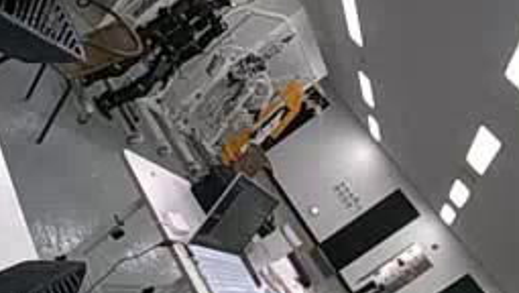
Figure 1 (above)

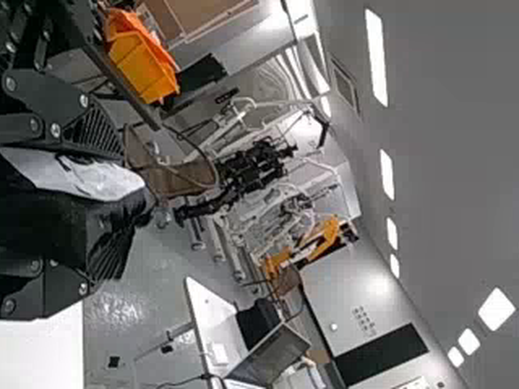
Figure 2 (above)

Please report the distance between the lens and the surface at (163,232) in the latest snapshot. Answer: 10.1 ft
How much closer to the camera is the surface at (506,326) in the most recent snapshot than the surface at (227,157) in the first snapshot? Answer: 6.5 ft
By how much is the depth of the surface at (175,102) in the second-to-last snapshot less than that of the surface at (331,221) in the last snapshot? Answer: 2.7 ft
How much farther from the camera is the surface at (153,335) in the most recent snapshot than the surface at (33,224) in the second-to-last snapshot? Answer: 0.9 ft
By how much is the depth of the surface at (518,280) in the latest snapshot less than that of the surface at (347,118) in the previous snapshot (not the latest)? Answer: 14.4 ft
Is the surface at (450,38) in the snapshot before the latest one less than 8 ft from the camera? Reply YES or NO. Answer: NO
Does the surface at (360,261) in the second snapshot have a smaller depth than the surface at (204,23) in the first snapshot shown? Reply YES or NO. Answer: NO
